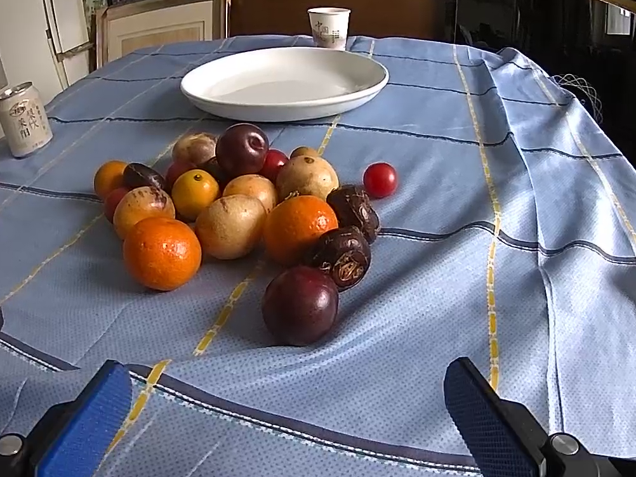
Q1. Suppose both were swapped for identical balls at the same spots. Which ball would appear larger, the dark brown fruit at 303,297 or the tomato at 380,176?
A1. the dark brown fruit

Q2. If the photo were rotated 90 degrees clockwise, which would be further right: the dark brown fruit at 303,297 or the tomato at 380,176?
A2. the tomato

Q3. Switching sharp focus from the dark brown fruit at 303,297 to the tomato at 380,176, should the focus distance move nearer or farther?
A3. farther

